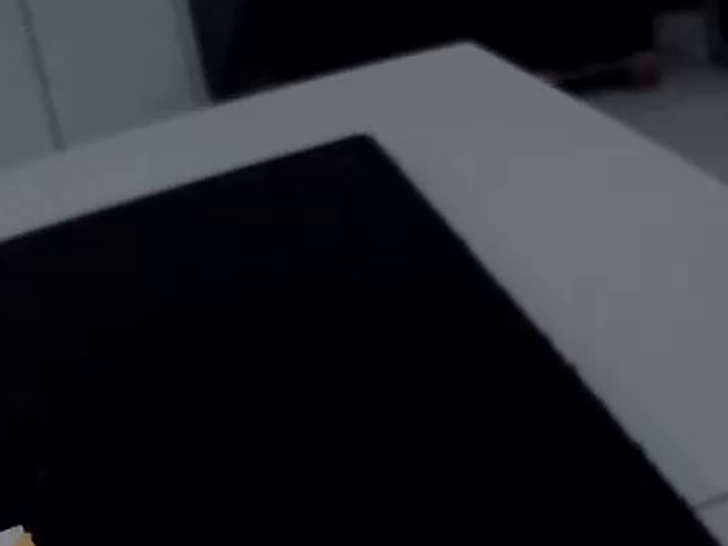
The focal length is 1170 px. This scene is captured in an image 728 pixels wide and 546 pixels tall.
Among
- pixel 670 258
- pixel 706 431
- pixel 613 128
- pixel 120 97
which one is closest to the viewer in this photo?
pixel 706 431

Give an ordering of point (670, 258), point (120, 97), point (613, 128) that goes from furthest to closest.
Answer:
1. point (120, 97)
2. point (613, 128)
3. point (670, 258)

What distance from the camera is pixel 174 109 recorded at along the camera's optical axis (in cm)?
349.9

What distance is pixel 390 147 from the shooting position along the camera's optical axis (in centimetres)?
90.3

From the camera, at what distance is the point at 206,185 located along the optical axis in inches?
34.10

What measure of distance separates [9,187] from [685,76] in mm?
2750

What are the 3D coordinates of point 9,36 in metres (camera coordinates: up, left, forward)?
(0.737, 1.088, 3.274)

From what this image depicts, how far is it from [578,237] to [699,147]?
2272 mm

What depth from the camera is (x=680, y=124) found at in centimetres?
298.9

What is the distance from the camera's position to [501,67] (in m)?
1.066

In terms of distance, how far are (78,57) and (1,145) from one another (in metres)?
0.366

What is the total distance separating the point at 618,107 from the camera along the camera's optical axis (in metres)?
3.200

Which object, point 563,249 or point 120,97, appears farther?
point 120,97

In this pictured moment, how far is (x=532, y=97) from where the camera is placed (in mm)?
960

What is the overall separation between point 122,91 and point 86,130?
16.6cm

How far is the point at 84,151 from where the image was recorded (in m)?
1.082

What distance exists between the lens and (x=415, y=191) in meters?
0.764

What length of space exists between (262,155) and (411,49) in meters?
2.249

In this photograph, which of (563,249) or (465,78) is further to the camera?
(465,78)

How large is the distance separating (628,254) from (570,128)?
240mm

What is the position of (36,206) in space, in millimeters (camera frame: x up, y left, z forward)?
(62, 283, 956)

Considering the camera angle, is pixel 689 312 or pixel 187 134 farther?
pixel 187 134

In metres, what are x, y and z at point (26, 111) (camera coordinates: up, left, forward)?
(0.513, 1.049, 3.384)
